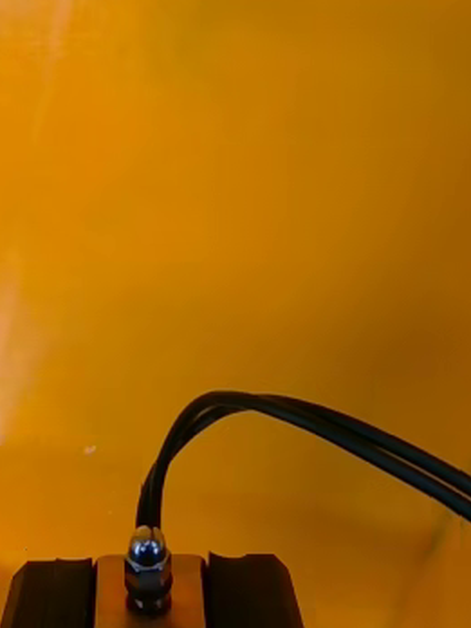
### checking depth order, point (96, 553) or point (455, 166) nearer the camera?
point (455, 166)

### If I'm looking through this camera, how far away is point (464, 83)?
~177 mm

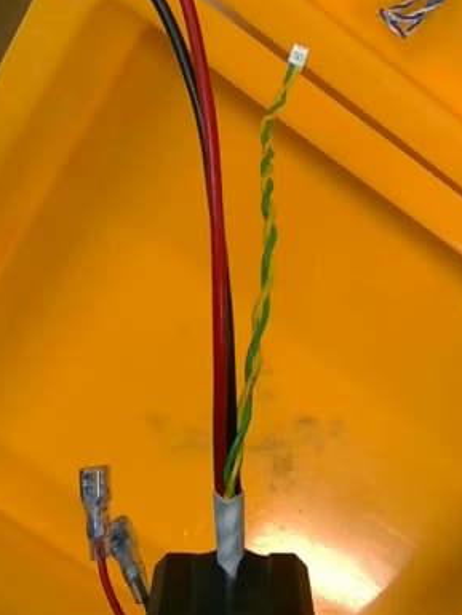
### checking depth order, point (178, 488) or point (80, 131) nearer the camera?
point (80, 131)

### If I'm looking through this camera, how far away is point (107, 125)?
~267 mm

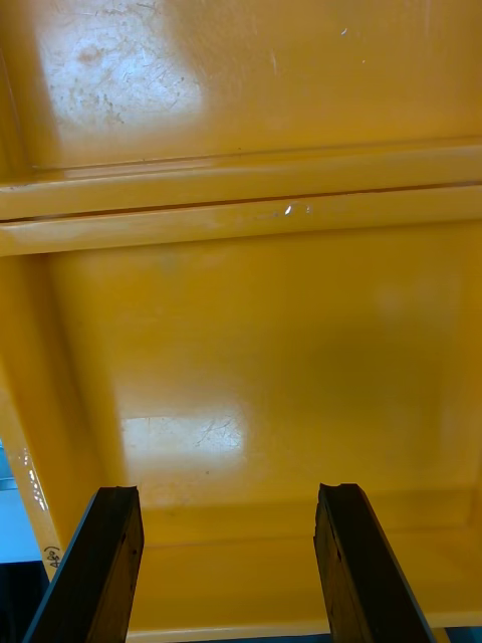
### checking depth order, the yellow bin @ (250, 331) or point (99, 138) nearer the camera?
point (99, 138)

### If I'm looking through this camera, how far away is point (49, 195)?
~176 mm

